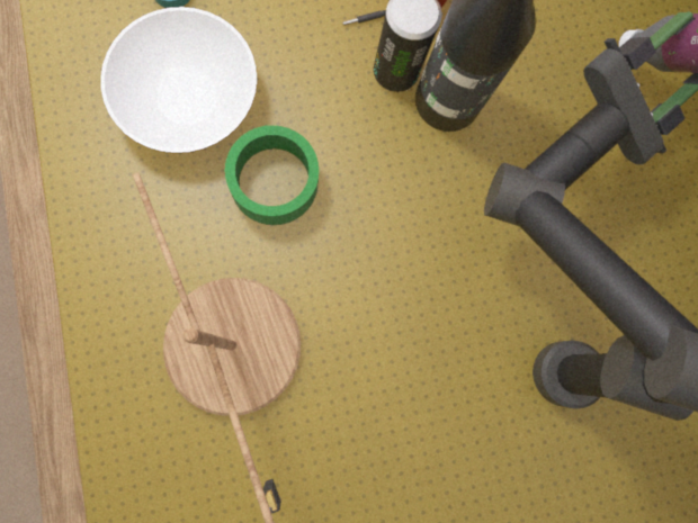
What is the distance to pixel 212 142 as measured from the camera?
682 millimetres

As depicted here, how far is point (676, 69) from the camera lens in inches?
25.99

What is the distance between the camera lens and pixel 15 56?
1380 mm

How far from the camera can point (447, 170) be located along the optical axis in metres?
0.750

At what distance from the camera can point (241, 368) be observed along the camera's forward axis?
68.9 centimetres

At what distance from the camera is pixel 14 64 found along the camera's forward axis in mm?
1378

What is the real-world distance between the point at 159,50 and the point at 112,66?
60 millimetres

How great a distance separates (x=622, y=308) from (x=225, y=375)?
384 mm

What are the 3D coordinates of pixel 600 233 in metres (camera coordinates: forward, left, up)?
(0.750, -0.279, 0.031)

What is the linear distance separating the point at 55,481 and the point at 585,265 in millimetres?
1114

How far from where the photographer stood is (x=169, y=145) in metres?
0.702

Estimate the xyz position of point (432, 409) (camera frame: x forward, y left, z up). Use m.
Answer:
(0.710, -0.088, -0.155)

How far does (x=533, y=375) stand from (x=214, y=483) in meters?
0.348

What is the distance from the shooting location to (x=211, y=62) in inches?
29.19

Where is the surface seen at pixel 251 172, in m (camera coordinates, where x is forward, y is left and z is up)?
(0.735, 0.107, 0.098)

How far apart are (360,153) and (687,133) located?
14.83 inches

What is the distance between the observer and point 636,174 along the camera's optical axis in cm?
76.3
